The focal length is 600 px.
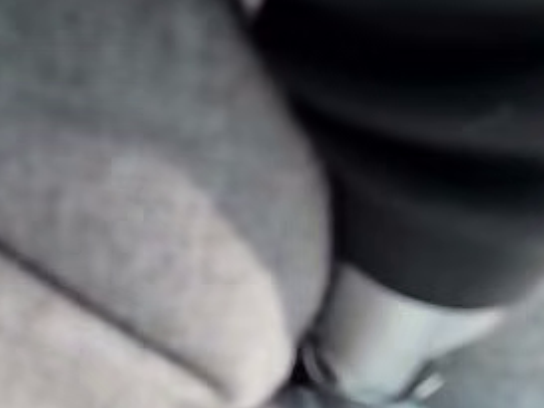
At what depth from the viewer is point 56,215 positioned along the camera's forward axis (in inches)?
2.31

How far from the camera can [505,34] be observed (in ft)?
0.18

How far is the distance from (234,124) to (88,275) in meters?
0.02

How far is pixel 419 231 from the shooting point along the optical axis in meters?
0.07

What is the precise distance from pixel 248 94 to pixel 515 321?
1.86 inches

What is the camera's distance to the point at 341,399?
0.09 m

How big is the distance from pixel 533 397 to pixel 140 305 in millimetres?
59

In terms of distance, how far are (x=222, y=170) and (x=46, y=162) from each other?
1.8cm

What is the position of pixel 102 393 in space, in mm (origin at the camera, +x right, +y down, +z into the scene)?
(-18, 21, 62)

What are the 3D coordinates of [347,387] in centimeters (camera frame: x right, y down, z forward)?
(1.1, 2.7, 8.9)

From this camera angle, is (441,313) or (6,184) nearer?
(6,184)

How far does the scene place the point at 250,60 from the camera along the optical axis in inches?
2.52

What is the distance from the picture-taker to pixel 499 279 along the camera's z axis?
0.237 ft

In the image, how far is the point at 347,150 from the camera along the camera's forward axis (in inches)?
2.62

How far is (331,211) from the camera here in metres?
0.07

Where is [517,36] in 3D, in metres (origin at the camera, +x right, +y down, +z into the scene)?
(0.019, -0.013, 0.056)

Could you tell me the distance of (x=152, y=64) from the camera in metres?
0.06

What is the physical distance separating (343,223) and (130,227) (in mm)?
26

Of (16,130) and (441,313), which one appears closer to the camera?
(16,130)

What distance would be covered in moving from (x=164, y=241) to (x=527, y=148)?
0.115ft
